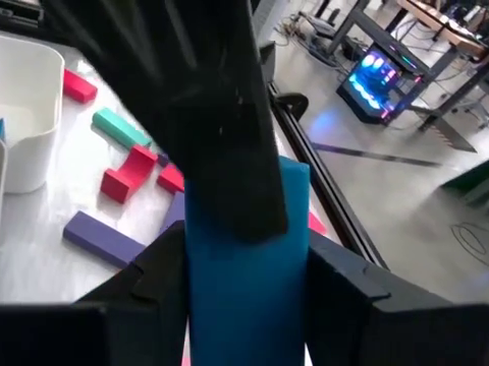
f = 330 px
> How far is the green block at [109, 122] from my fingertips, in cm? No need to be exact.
33
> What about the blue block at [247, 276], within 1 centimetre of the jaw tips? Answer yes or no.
No.
